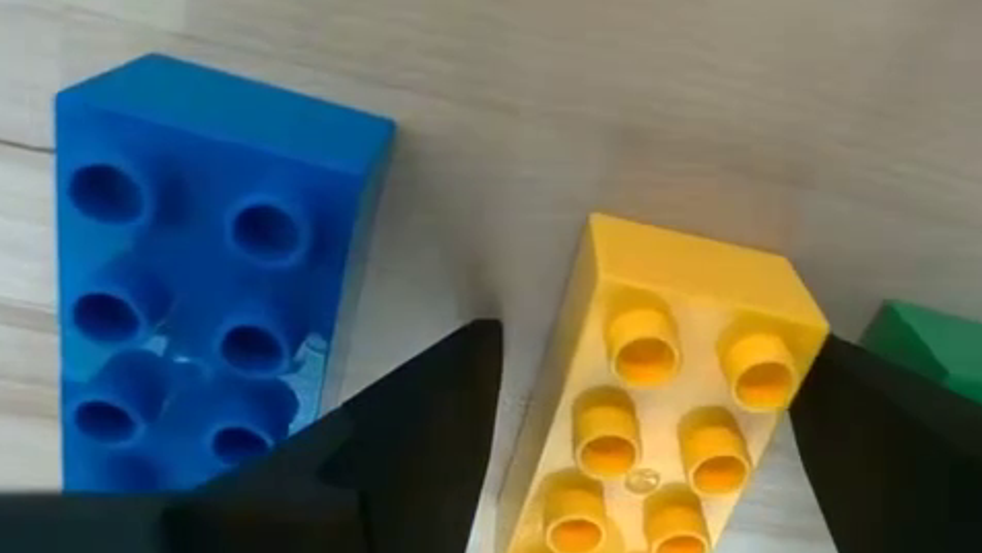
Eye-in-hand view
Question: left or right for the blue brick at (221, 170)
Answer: Left

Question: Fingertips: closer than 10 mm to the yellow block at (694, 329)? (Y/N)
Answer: N

